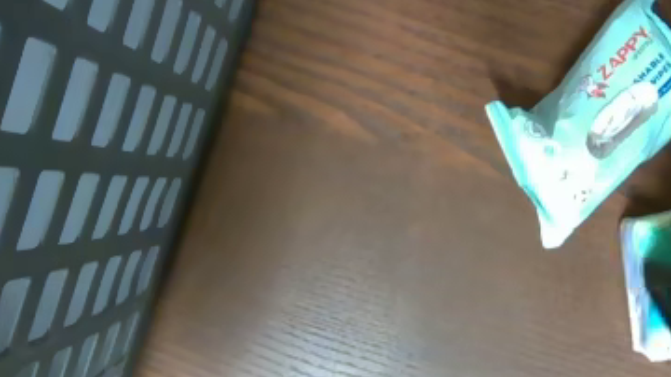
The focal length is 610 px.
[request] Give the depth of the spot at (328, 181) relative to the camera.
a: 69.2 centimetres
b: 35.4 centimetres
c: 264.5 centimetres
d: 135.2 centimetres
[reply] b: 35.4 centimetres
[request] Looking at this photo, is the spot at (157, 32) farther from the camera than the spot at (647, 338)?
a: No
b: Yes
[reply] a: No
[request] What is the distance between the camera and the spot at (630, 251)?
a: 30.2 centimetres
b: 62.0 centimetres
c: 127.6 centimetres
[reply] a: 30.2 centimetres
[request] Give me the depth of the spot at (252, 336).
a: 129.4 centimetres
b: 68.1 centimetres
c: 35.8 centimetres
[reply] c: 35.8 centimetres
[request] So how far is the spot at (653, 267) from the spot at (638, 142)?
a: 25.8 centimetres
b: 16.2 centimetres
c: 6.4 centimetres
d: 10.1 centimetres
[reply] c: 6.4 centimetres
